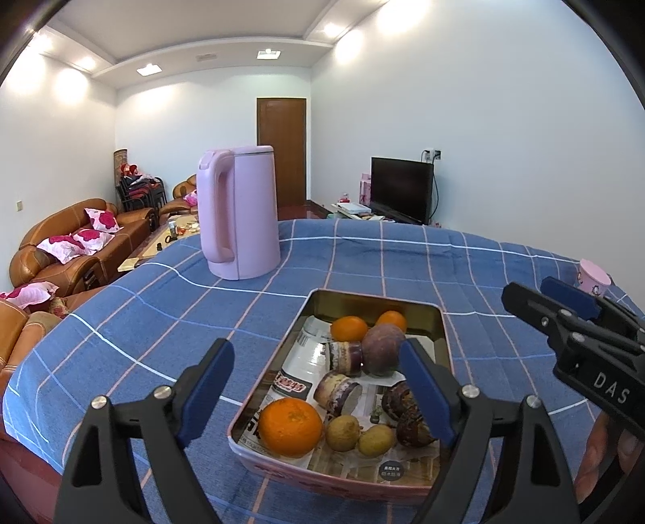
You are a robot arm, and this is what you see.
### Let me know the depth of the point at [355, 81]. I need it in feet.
7.2

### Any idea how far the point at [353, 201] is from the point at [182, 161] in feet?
9.4

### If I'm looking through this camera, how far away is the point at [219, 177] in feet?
1.0

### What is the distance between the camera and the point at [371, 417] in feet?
0.6

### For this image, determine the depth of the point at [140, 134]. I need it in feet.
9.3

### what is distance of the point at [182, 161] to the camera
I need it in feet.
10.9

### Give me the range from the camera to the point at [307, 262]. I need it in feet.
1.5

